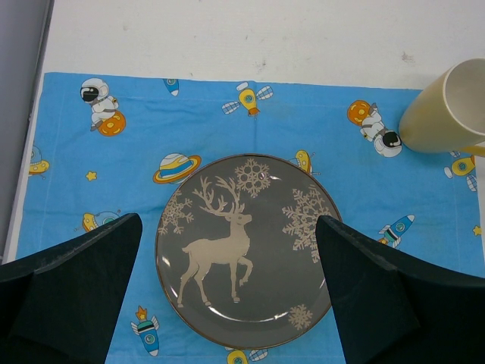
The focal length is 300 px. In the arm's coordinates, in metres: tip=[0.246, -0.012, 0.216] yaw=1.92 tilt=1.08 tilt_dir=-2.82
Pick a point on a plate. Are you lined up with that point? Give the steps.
Plate: at (246, 254)
Where the gripper would land if it went straight down: (228, 234)
Gap right in the image ≈ 0.021 m
Gap up in the image ≈ -0.021 m
Image right, in the arm's axes = (cos(yaw), sin(yaw)) = (cos(1.92), sin(1.92)) = (-0.342, 0.940)
Image up, in the arm's axes = (-sin(yaw), cos(yaw)) = (-0.940, -0.342)
Move = gap right × image right + gap up × image up = 0.021 × (-0.342, 0.940) + (-0.021) × (-0.940, -0.342) = (0.013, 0.027) m
Target = tip + move = (0.246, -0.012) + (0.013, 0.027) = (0.259, 0.015) m
Distance to move = √(0.013² + 0.027²) = 0.030 m
Lined up (within 0.02 m)? 0.030 ≥ 0.02, so no
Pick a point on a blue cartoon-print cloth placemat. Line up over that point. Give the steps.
Blue cartoon-print cloth placemat: at (114, 167)
Where the gripper would land if it went straight down: (228, 234)
Gap right in the image ≈ -0.139 m
Gap up in the image ≈ 0.080 m
Image right, in the arm's axes = (cos(yaw), sin(yaw)) = (cos(1.92), sin(1.92)) = (-0.342, 0.940)
Image up, in the arm's axes = (-sin(yaw), cos(yaw)) = (-0.940, -0.342)
Move = gap right × image right + gap up × image up = -0.139 × (-0.342, 0.940) + 0.080 × (-0.940, -0.342) = (-0.028, -0.158) m
Target = tip + move = (0.246, -0.012) + (-0.028, -0.158) = (0.218, -0.170) m
Distance to move = √((-0.028)² + (-0.158)²) = 0.160 m
Already lined up (within 0.02 m)? 0.160 ≥ 0.02, so no
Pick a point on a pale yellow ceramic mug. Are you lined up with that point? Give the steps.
Pale yellow ceramic mug: at (446, 111)
Where the gripper would land if it went straight down: (228, 234)
Gap right in the image ≈ 0.206 m
Gap up in the image ≈ 0.112 m
Image right, in the arm's axes = (cos(yaw), sin(yaw)) = (cos(1.92), sin(1.92)) = (-0.342, 0.940)
Image up, in the arm's axes = (-sin(yaw), cos(yaw)) = (-0.940, -0.342)
Move = gap right × image right + gap up × image up = 0.206 × (-0.342, 0.940) + 0.112 × (-0.940, -0.342) = (-0.176, 0.155) m
Target = tip + move = (0.246, -0.012) + (-0.176, 0.155) = (0.070, 0.143) m
Distance to move = √((-0.176)² + 0.155²) = 0.235 m
Lined up (within 0.02 m)? 0.235 ≥ 0.02, so no
